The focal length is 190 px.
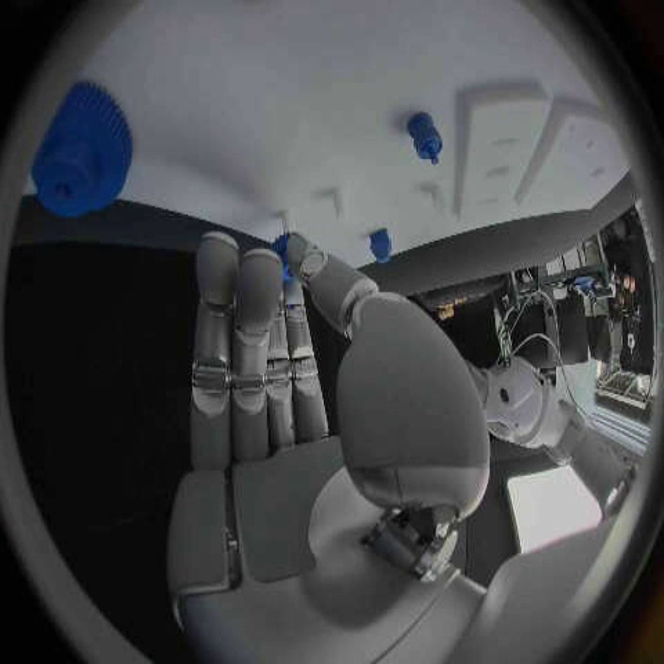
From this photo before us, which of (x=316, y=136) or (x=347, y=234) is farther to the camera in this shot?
(x=347, y=234)

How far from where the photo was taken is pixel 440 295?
130.1cm

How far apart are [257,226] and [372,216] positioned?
97mm

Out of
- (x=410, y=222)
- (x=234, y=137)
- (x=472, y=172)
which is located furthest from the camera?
(x=410, y=222)

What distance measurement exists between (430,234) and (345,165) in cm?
14.6

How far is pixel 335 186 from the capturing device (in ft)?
0.36

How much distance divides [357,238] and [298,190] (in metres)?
0.09

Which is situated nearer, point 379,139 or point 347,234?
point 379,139

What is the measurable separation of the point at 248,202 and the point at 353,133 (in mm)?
75

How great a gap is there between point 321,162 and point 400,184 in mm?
60

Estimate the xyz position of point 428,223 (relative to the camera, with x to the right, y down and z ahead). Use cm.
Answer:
(10.5, -8.9, 16.4)

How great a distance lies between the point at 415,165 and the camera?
0.09 m

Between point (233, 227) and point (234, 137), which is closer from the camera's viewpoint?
point (234, 137)

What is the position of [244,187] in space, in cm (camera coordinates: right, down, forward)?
(-5.0, -7.0, 9.4)

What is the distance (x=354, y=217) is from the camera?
0.15 m

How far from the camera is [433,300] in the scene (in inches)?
53.78

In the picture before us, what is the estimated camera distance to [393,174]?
0.336ft

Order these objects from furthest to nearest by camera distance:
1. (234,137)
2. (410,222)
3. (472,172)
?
(410,222), (472,172), (234,137)

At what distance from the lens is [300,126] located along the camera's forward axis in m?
0.07

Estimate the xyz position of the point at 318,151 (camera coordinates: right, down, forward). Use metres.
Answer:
(-0.004, -0.077, 0.082)

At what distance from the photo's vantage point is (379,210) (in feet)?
0.46

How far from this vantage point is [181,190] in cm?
7.8

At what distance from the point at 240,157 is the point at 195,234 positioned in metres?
0.09
